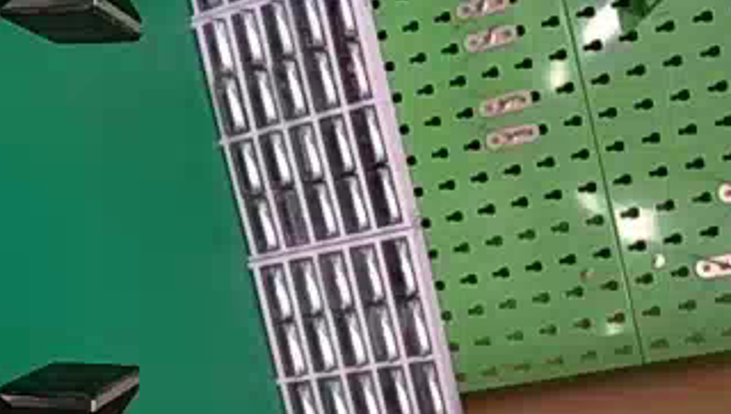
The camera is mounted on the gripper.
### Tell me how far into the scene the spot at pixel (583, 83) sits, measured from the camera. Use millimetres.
710 millimetres

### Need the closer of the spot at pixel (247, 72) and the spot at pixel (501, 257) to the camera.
The spot at pixel (247, 72)

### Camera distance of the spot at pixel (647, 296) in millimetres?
713 millimetres

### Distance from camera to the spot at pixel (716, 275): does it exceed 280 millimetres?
Yes

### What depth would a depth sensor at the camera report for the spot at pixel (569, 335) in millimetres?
737 millimetres

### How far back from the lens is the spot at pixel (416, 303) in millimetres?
619 millimetres

